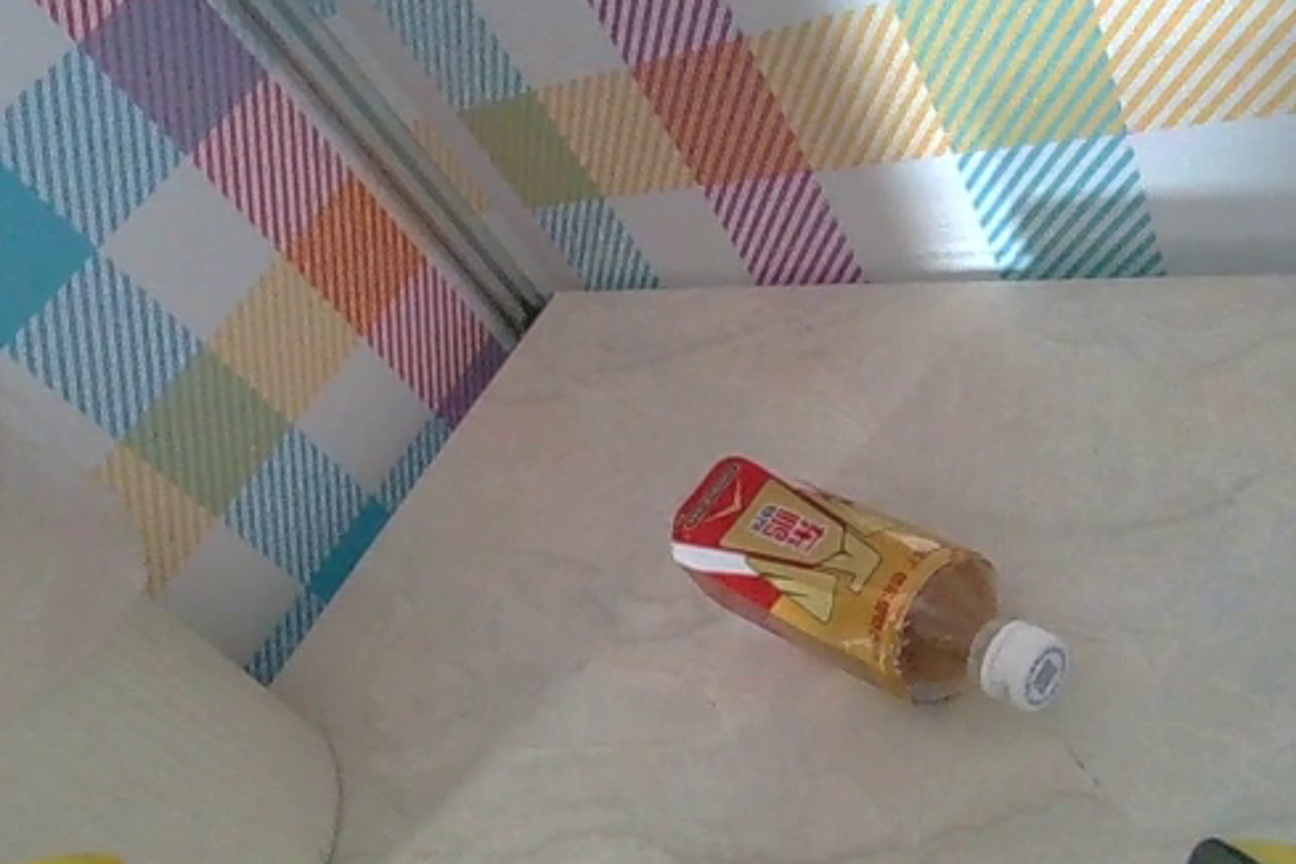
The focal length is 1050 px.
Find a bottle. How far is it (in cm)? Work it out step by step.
Pixel: (852, 581)
Opposite edges: (837, 658), (904, 522)
Size in the image = √((904 - 837)² + (658 - 522)²) = 152 px
True size ≈ 6.1 cm
Depth = focal length · true size / size in the image = 1050 · 6.1 / 152 = 42.1 cm
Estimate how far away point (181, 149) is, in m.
0.69
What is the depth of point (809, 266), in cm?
65.9
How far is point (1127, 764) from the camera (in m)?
0.38
